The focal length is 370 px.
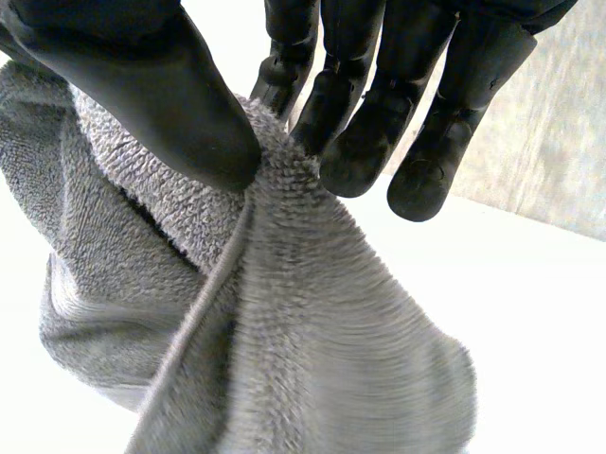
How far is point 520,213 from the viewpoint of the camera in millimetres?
612

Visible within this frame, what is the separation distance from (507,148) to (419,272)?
299 millimetres

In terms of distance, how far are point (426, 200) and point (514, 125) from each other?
0.579 metres

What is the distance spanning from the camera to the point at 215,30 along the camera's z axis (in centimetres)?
80.8

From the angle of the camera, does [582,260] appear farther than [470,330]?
Yes

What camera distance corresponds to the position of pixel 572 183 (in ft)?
1.794

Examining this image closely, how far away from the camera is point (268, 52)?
2.732 feet

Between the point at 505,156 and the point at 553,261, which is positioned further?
the point at 505,156

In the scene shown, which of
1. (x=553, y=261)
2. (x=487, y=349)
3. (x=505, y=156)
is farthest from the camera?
(x=505, y=156)

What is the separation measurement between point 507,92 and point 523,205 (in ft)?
0.600

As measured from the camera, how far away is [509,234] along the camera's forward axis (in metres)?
0.554

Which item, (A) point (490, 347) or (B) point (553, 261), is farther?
(B) point (553, 261)

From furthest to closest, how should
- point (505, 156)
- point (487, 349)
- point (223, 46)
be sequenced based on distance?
point (223, 46) > point (505, 156) > point (487, 349)

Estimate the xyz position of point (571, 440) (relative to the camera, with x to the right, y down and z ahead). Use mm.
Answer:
(189, 151, 258)

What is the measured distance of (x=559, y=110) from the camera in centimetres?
53.5

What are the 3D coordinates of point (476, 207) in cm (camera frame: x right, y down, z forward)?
(30.7, -2.8, 64.4)

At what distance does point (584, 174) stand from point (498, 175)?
0.118 m

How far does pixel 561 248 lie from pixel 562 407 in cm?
30.9

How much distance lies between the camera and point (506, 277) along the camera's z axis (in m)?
0.447

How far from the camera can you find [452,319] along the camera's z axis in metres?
0.379

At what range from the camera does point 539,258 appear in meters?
0.492

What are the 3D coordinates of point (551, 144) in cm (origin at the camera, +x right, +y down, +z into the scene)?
(37.7, -11.9, 55.3)

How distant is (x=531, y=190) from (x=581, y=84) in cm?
16.2
